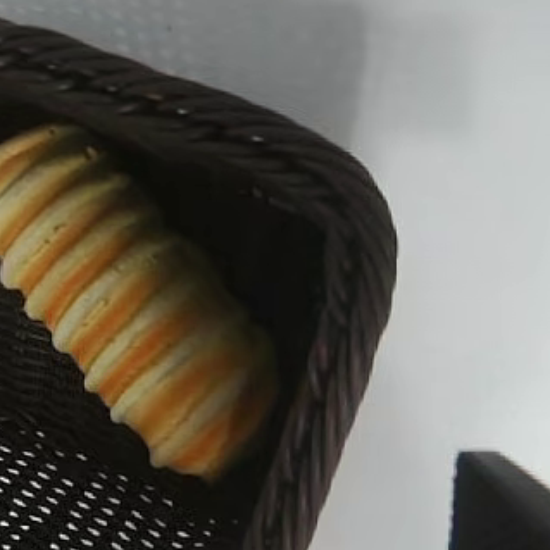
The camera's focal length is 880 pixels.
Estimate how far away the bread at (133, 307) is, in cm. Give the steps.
True size ≈ 13.6 cm
Opposite edges: (1, 146), (249, 449)
Size in pixels = √((249 − 1)² + (449 − 146)²) = 392 px
Distance = focal length × true size ÷ size in pixels = 880 × 13.6 ÷ 392 = 30.5 cm
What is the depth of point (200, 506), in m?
0.33
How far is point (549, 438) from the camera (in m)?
0.29
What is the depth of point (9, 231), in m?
0.31
